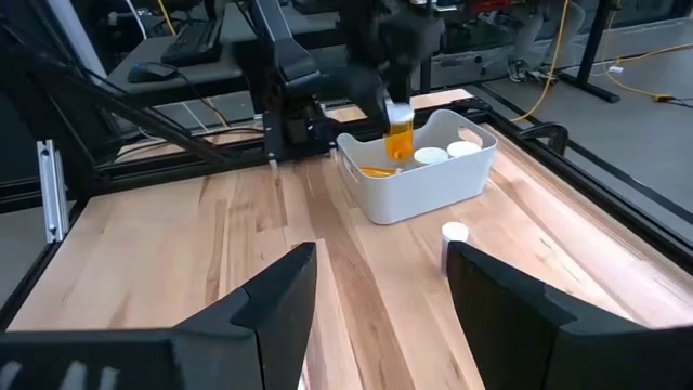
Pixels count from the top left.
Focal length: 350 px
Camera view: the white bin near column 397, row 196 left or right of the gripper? right
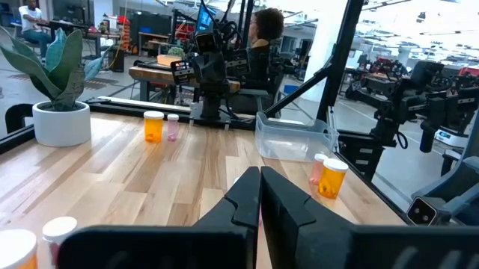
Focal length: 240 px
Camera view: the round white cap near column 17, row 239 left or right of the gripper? left
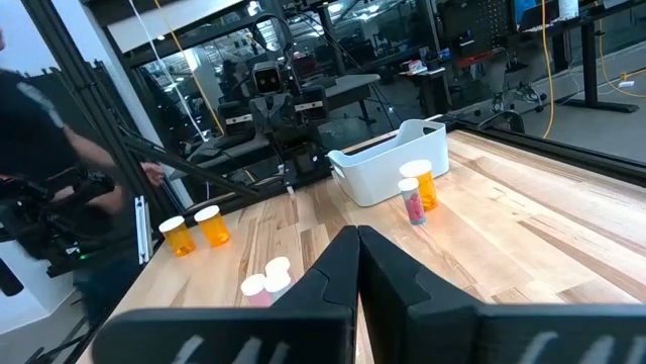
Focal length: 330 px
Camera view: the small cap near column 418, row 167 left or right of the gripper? right
